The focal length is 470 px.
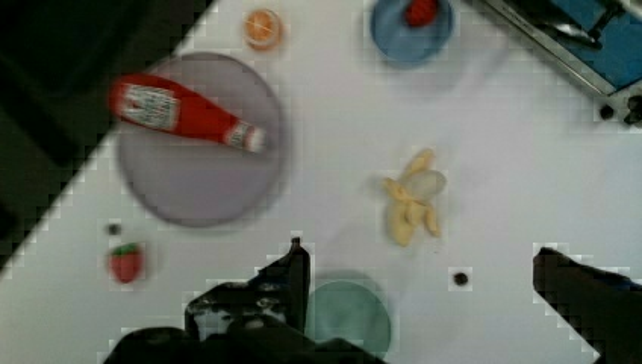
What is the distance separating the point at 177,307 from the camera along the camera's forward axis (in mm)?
581

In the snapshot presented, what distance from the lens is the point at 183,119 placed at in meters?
0.534

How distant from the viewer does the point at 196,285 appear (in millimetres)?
582

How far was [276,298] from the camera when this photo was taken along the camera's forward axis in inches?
4.56

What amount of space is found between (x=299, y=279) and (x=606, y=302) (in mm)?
84

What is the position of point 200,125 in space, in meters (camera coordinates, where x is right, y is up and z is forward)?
(-0.145, 0.060, 0.535)

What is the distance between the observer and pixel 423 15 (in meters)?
0.527

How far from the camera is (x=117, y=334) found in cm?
58.4

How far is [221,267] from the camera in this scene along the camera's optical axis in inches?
22.97

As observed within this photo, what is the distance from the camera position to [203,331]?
0.342 feet

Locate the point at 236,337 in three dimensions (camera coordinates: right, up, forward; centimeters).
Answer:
(-1.9, -3.4, 9.9)

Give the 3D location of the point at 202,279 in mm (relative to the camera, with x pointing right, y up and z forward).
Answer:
(-156, -127, 582)

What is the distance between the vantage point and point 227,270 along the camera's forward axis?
1.915 feet
